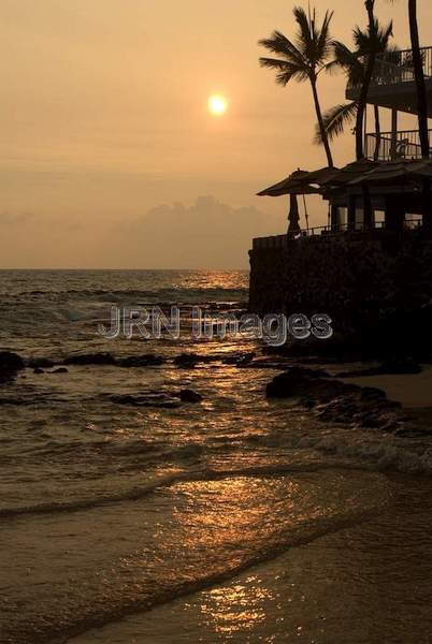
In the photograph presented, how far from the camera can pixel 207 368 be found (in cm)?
2436

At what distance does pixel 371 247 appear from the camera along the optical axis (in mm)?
26578

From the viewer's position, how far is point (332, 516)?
8531mm

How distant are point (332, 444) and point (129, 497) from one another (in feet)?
12.0

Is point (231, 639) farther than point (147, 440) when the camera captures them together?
No

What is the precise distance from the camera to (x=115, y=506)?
29.8ft

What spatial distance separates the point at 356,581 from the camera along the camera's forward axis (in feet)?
22.0

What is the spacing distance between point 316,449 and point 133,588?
5734 mm

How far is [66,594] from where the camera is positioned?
6.54 meters

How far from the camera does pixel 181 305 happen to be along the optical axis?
67.9 m

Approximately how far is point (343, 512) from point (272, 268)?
28142 millimetres

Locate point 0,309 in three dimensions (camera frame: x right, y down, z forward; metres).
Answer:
(-14.93, -0.86, 59.44)

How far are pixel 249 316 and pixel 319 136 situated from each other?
10.1 m

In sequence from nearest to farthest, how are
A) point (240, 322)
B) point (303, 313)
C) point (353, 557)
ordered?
point (353, 557) → point (303, 313) → point (240, 322)

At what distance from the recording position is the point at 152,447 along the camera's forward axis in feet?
41.8

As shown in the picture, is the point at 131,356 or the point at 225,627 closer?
the point at 225,627

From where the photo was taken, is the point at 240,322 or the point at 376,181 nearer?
the point at 376,181

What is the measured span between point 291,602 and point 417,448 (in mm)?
5544

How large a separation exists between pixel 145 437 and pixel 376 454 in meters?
3.96

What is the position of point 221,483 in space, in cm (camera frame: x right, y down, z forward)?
(7, 190, 1009)

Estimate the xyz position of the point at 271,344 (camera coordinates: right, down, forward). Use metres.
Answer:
(2.04, 0.81, 31.58)

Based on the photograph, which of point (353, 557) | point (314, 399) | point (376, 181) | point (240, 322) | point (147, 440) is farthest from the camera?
point (240, 322)

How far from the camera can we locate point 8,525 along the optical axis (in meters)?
8.33
